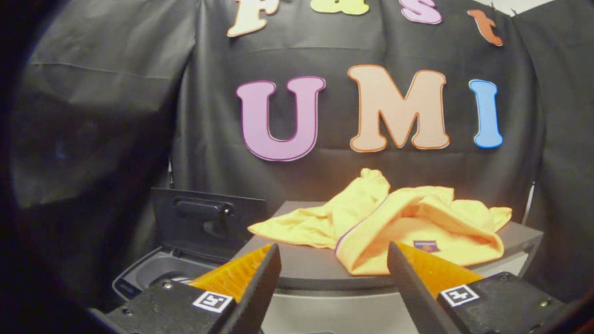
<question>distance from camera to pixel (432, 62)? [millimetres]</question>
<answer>~568 mm.</answer>
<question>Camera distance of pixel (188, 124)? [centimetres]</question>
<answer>~71.9 cm.</answer>
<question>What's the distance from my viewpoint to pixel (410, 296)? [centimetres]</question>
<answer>~8.3 cm.</answer>
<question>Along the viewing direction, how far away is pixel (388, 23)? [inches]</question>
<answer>~23.0 in.</answer>
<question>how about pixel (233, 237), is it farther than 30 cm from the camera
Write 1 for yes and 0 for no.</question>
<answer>1</answer>
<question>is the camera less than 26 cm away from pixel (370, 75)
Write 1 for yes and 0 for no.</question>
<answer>0</answer>
